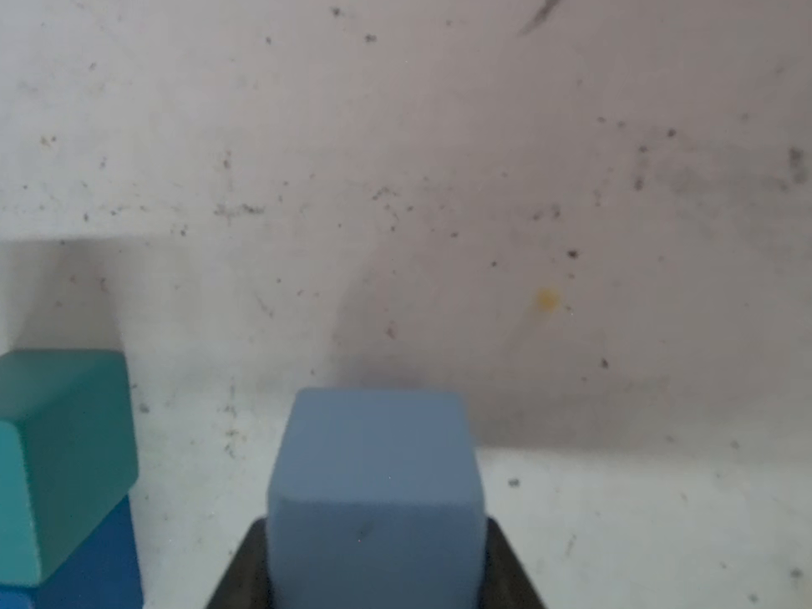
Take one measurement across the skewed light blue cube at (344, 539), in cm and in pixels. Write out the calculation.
Physical size ≈ 2.9 cm
Endpoints: (268, 539), (483, 540)
Size in pixels = √((483 - 268)² + (540 - 539)²) = 215 px
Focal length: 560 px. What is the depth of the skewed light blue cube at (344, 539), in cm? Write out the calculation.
Depth = focal length × physical size / size in pixels = 560 × 2.9 / 215 = 7.6 cm
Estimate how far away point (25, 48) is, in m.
0.12
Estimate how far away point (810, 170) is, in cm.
9.6
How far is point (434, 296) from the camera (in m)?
0.11
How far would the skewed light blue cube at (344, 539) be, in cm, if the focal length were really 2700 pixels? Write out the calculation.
Depth = focal length × physical size / size in pixels = 2700 × 2.9 / 215 = 36.4 cm
